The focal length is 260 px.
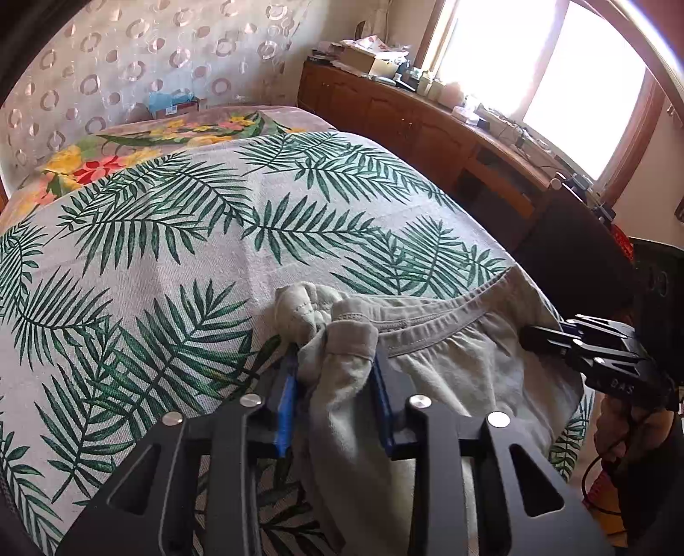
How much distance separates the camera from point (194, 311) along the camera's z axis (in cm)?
12.7

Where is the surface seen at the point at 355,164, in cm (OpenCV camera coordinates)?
(2.2, -13.8, 27.3)

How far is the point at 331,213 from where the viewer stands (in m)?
0.21

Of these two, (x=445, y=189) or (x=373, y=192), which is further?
(x=445, y=189)

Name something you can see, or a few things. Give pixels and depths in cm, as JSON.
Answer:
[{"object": "elastic waistband", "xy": [432, 325], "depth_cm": 14.6}, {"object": "palm-leaf spread", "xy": [180, 240], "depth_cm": 15.2}]

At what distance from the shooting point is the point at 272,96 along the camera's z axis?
59.12 inches

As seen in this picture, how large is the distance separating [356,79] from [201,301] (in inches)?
65.56

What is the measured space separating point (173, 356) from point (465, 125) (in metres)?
1.29

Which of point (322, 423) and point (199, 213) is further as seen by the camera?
point (199, 213)

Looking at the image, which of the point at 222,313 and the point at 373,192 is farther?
the point at 373,192

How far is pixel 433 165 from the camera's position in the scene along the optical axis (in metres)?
1.13

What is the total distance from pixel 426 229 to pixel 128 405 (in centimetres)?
25.3

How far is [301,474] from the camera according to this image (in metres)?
0.09

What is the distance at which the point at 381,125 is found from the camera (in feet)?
4.11

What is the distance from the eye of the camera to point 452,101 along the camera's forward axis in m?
1.07

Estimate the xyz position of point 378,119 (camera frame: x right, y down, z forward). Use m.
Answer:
(0.242, -0.938, 1.246)

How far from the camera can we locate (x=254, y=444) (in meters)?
0.06

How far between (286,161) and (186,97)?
1.65 metres
